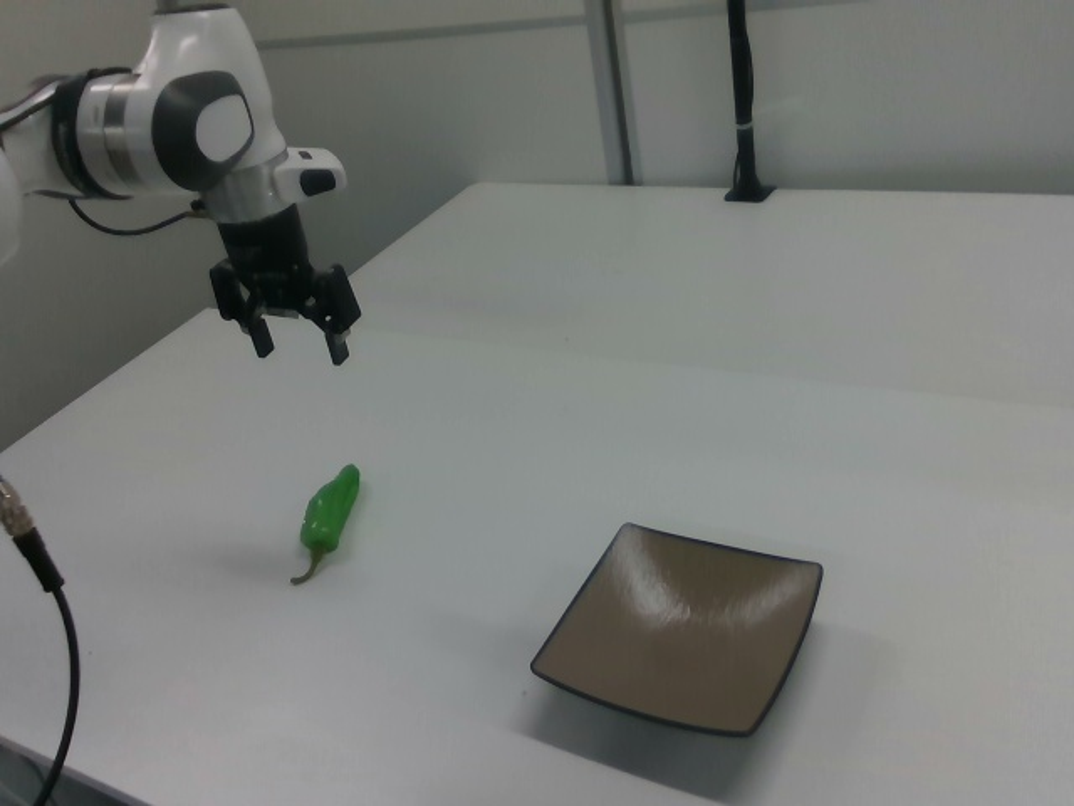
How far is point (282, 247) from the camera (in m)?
0.954
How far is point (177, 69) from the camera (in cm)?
81.1
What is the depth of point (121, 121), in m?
0.792
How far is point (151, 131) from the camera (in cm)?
78.5
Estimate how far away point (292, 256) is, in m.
0.965
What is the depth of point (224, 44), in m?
0.847
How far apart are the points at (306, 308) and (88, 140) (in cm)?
25.6
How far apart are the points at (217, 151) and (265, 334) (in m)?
0.279
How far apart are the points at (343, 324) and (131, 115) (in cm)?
28.0
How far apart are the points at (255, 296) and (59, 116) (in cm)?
25.0
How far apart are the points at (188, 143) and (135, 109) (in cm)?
4.7
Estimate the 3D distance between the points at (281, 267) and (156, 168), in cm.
18.2
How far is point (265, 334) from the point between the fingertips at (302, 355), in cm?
4.7
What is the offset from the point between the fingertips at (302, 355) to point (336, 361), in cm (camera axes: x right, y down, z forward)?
4.0, 0.8, -2.9
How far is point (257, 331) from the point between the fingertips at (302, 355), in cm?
5.2
